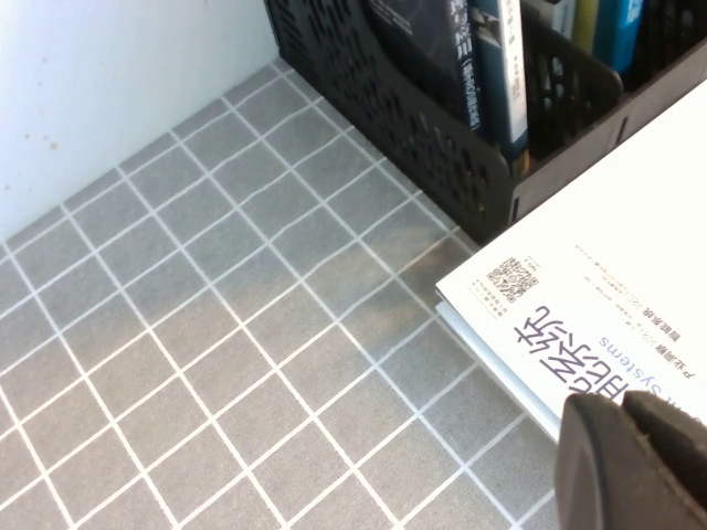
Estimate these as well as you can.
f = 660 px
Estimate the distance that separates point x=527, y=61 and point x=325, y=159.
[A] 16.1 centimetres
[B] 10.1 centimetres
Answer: [A]
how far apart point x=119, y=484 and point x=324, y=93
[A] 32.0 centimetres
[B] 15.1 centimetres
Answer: [A]
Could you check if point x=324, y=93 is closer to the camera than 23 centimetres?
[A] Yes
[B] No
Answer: [B]
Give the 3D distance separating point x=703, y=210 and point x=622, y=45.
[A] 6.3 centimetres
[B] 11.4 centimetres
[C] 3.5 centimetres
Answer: [B]
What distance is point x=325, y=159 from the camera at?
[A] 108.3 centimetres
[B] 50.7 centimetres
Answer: [B]
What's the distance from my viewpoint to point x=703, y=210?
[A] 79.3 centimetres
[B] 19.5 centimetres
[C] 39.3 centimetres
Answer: [C]
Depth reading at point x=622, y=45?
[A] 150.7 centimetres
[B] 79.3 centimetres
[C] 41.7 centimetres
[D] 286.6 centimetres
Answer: [C]
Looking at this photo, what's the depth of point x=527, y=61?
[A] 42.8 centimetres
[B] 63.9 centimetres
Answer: [A]
